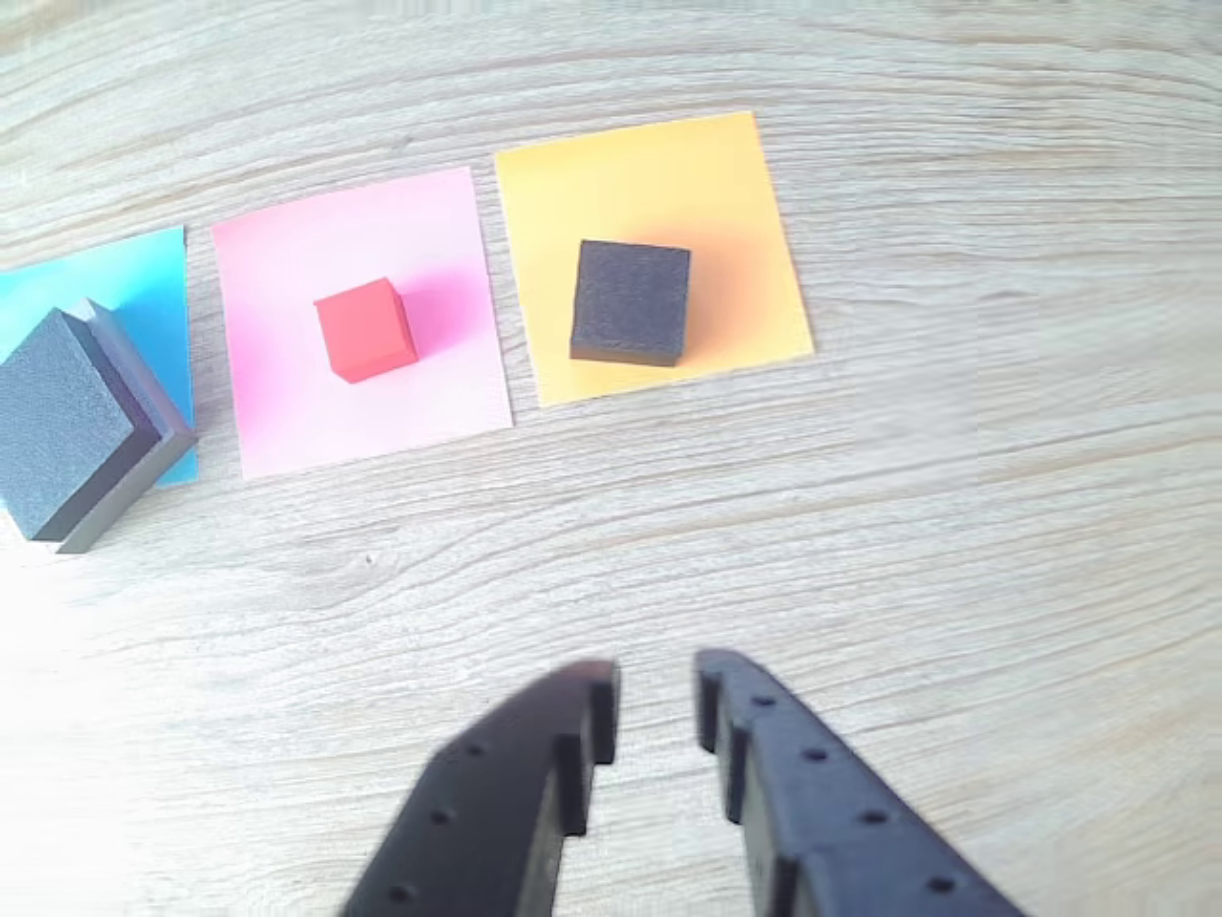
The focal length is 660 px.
Q1. How much jaw opening does the small dark block @ (631, 298) require?
A1. Approximately 54 mm

Q2. What's the distance from my viewpoint to the small dark block @ (631, 298)?
A2. Approximately 325 mm

